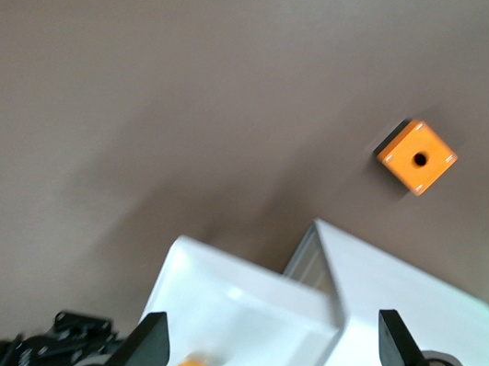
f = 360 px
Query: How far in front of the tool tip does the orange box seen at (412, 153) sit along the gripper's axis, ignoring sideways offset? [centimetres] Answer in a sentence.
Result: Depth-wise, along the approach, the orange box seen at (412, 153) lies in front of the fingers by 34 cm.
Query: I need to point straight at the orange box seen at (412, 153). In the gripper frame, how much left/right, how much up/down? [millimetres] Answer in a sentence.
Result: The alignment correction needed for the orange box seen at (412, 153) in gripper coordinates is 173 mm right and 67 mm up.
